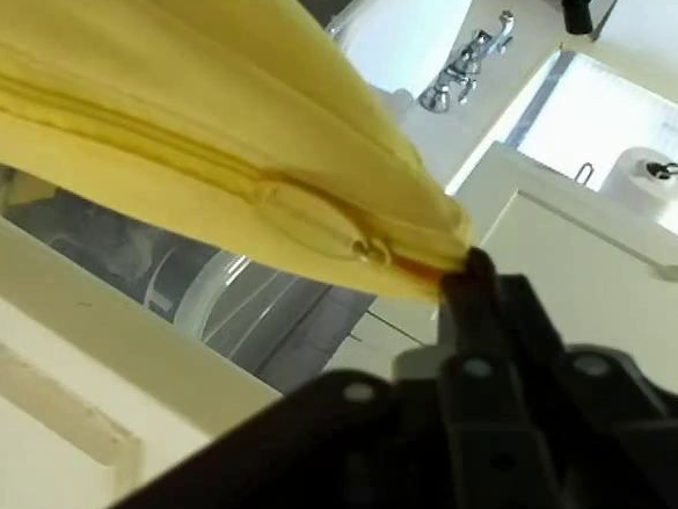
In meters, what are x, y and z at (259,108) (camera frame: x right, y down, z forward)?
(-0.015, -0.027, 0.157)

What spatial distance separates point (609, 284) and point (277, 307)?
502 mm

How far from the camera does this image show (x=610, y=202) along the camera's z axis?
1.22 metres

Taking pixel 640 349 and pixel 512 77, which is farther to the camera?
pixel 512 77

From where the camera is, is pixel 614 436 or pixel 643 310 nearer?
pixel 614 436

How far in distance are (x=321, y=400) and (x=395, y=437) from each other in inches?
0.48

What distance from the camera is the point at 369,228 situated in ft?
0.53

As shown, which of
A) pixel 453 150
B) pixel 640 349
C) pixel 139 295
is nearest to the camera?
pixel 139 295

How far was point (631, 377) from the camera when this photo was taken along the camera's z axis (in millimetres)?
125

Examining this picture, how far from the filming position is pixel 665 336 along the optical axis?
3.601ft

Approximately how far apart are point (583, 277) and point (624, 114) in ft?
2.60

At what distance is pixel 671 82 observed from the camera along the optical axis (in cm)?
190.2

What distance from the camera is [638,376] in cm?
12.6

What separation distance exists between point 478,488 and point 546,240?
1.10m

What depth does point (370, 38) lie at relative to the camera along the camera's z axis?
1.02 metres

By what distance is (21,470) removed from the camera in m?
0.44

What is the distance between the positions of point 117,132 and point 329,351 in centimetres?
82.1

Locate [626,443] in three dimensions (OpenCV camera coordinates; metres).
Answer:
(0.034, 0.022, 0.102)

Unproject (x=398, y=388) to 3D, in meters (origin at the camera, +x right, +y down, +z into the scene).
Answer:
(0.008, 0.019, 0.122)

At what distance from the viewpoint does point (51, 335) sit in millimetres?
350

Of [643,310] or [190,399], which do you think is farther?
[643,310]

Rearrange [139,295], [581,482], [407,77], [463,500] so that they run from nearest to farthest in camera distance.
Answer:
1. [463,500]
2. [581,482]
3. [139,295]
4. [407,77]

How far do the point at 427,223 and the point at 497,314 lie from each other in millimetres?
23
